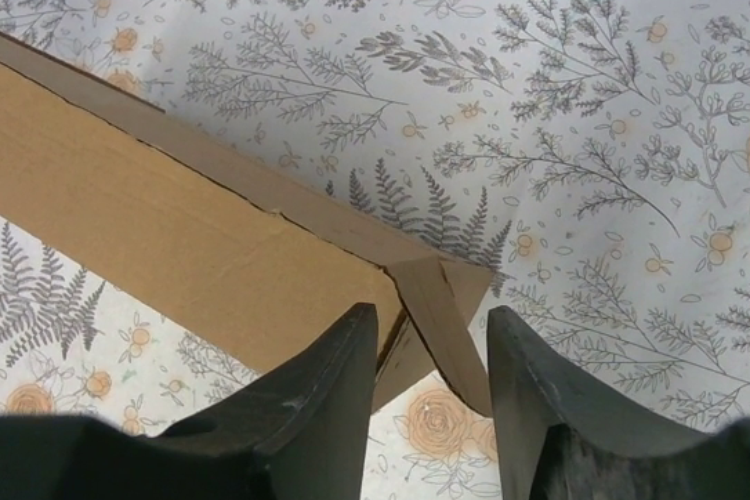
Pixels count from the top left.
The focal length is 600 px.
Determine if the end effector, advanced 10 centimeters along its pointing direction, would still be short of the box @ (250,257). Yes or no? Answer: No
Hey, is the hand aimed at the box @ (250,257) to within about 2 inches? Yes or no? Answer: No
